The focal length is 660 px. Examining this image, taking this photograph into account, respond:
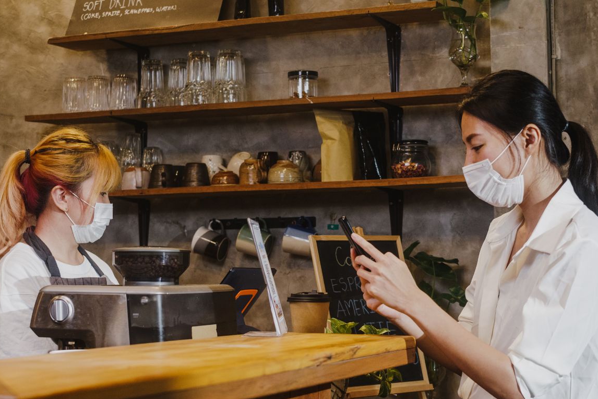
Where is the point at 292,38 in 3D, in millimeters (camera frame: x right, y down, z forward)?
(-33, -890, 3666)

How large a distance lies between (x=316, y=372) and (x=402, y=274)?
0.50 meters

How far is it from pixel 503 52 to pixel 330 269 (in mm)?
1274

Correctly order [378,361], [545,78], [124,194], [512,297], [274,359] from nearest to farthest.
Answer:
1. [274,359]
2. [378,361]
3. [512,297]
4. [545,78]
5. [124,194]

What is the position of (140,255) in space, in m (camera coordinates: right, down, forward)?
(-0.36, 0.13, 1.51)

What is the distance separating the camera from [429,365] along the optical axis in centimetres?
303

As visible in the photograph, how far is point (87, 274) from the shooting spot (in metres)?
2.19

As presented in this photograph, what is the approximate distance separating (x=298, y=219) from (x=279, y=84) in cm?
76

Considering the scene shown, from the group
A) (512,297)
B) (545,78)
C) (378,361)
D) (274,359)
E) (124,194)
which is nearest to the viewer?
(274,359)

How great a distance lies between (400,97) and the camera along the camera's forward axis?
315 centimetres

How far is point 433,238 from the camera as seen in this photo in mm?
3393

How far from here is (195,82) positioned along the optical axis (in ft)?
11.6

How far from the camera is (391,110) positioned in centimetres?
340

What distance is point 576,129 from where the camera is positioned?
1749mm

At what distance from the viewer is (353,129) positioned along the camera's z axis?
11.0 feet

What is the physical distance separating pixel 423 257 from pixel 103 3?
233cm

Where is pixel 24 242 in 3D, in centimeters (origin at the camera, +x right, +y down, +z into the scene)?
(-84, 13, 204)

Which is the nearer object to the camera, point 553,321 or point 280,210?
point 553,321

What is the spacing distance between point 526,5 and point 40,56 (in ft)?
9.40

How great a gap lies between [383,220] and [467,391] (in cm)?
182

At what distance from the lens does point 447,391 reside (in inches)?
128

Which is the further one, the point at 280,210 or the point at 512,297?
the point at 280,210

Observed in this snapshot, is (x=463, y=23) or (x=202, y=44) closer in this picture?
(x=463, y=23)
